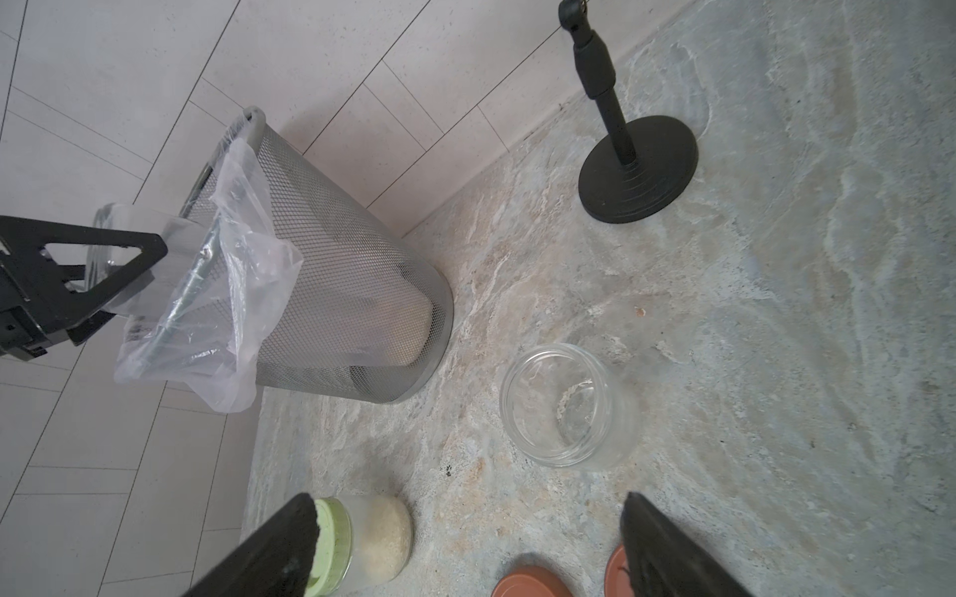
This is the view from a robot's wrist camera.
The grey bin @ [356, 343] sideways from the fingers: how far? Left: 12.4 centimeters
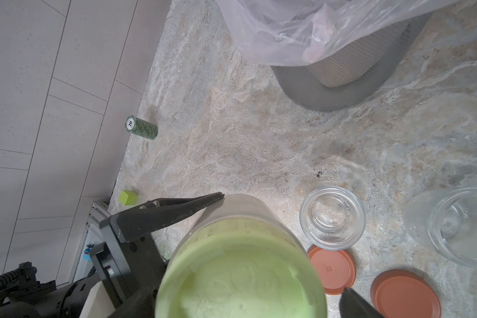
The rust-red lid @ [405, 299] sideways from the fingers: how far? Right: 24.7 centimeters
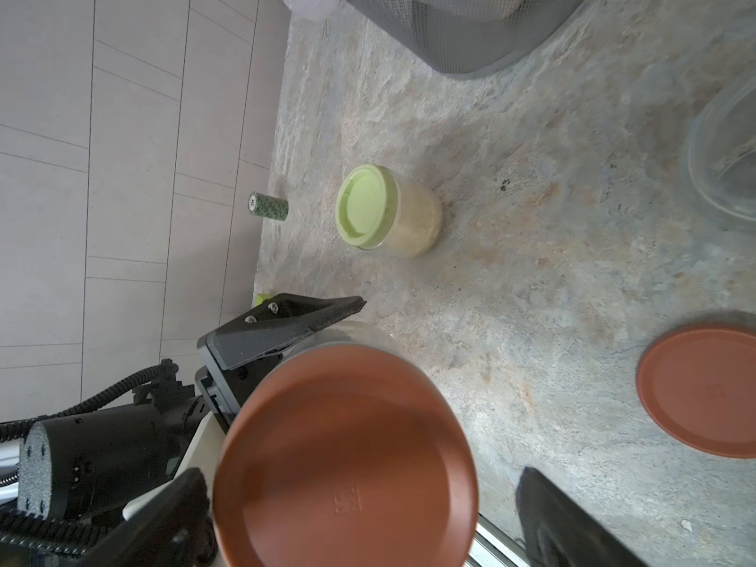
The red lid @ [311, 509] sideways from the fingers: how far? Left: 1.4 centimeters
